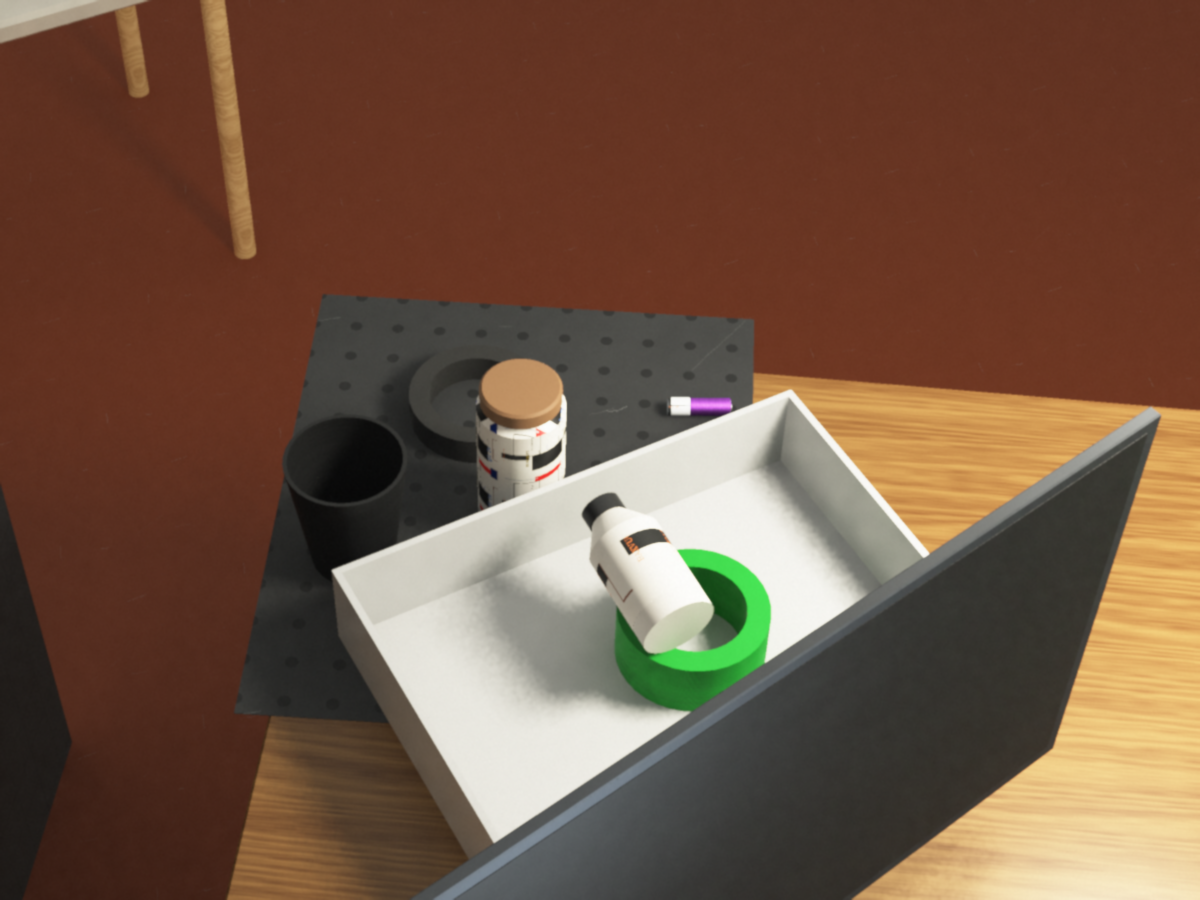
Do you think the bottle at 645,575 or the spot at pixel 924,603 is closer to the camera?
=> the spot at pixel 924,603
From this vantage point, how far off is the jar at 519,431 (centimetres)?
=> approx. 150 cm
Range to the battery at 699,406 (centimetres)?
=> approx. 167 cm
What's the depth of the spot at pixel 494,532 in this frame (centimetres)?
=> approx. 153 cm
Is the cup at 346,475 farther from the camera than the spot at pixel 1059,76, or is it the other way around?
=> the spot at pixel 1059,76
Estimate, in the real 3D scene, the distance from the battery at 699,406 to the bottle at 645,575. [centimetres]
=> approx. 27 cm
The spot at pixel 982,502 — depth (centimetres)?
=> approx. 163 cm
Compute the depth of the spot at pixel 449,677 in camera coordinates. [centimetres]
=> approx. 150 cm
